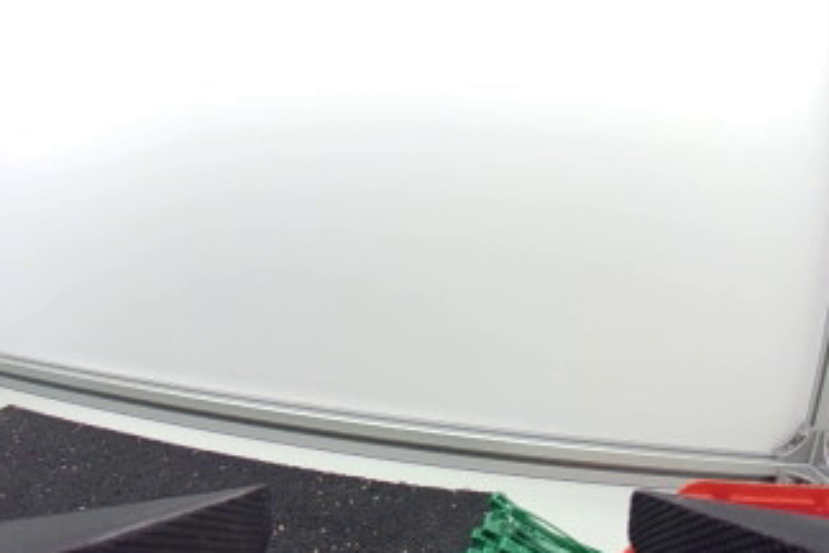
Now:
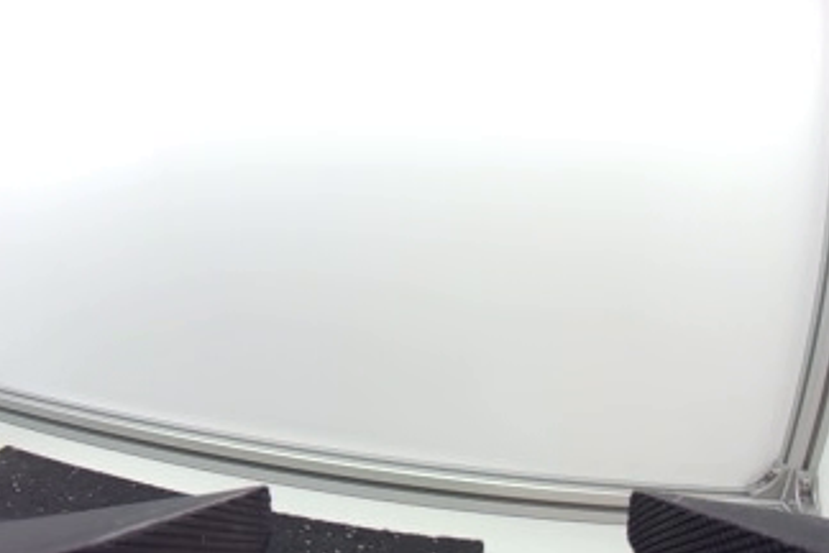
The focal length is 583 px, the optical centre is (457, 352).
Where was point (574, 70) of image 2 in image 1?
[593, 34]
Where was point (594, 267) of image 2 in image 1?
[615, 224]
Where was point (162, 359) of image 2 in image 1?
[174, 319]
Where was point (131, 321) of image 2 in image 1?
[145, 280]
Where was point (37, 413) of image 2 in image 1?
[42, 377]
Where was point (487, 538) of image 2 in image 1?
[510, 492]
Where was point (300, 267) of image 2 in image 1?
[319, 222]
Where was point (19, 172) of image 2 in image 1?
[38, 135]
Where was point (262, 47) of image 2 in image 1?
[288, 10]
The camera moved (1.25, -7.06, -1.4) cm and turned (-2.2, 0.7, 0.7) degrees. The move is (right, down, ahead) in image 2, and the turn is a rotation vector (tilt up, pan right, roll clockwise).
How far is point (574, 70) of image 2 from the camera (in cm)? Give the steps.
Match in image 1: (593, 34)
Lens distortion: too large to triangulate
Depth ≈ 55.7 cm
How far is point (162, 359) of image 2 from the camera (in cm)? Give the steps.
Match in image 1: (174, 319)
Lens distortion: too large to triangulate
Depth ≈ 66.7 cm
